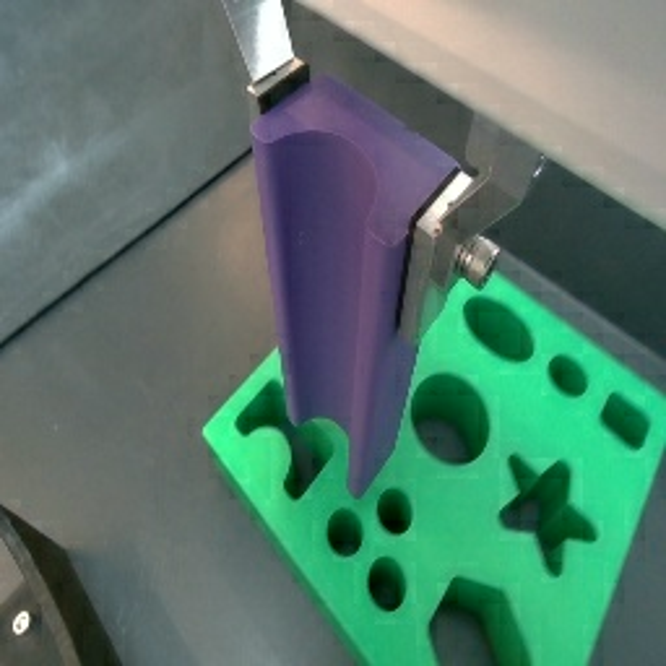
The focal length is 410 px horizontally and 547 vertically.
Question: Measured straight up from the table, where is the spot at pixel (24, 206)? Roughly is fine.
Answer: roughly 5 centimetres

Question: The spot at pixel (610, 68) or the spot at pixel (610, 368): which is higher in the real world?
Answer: the spot at pixel (610, 68)

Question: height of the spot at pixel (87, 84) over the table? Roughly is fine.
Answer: roughly 9 centimetres

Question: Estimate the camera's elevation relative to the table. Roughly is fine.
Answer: roughly 29 centimetres

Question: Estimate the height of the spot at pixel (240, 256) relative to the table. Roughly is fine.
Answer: roughly 0 centimetres

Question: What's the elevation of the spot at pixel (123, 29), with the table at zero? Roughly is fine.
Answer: roughly 10 centimetres

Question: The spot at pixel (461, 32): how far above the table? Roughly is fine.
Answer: roughly 25 centimetres

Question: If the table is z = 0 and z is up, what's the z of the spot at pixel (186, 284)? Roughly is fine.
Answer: roughly 0 centimetres

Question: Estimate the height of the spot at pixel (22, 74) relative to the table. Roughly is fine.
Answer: roughly 10 centimetres

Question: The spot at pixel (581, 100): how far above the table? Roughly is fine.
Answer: roughly 25 centimetres

